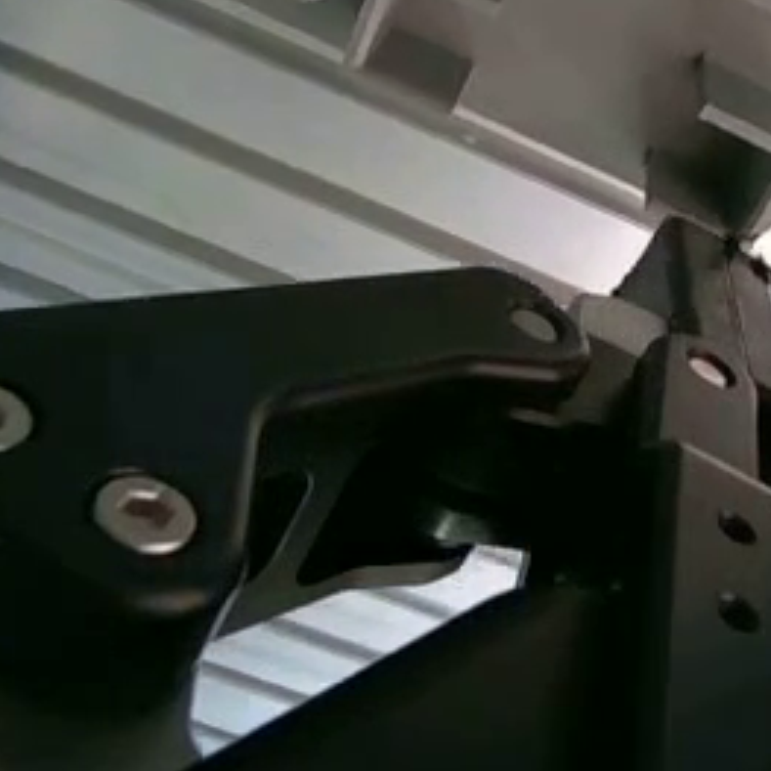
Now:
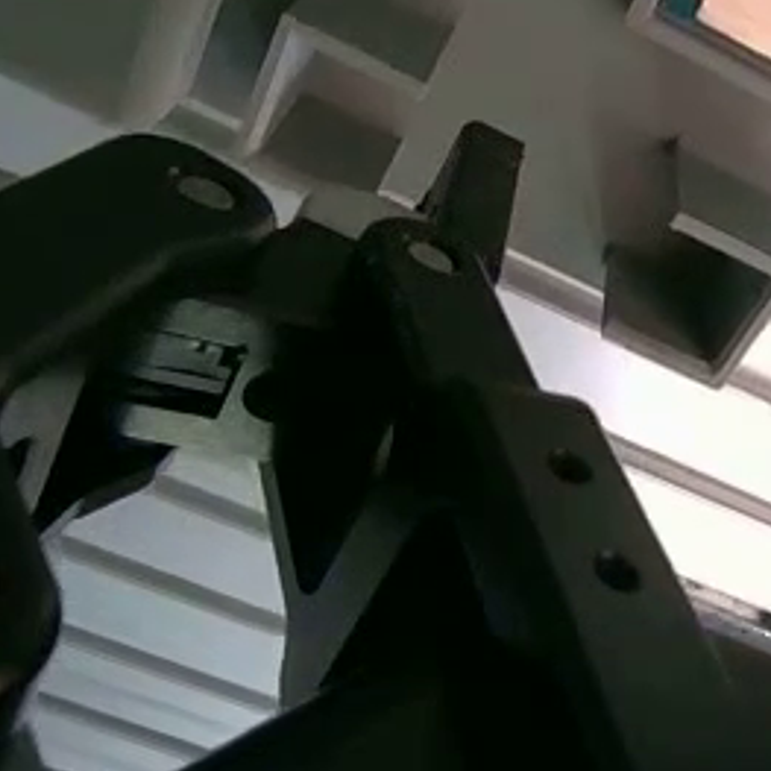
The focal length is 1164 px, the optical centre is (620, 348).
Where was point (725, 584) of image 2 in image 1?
hidden
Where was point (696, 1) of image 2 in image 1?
out of view
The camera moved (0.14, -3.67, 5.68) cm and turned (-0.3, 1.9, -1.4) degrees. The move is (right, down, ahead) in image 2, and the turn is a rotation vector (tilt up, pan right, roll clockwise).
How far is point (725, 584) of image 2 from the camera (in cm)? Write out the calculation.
Match in image 1: hidden, so can't triangulate
Depth by eye ≈ 37.7 cm
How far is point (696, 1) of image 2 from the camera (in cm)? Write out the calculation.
Match in image 1: out of view, so can't triangulate
Depth by eye ≈ 26.1 cm
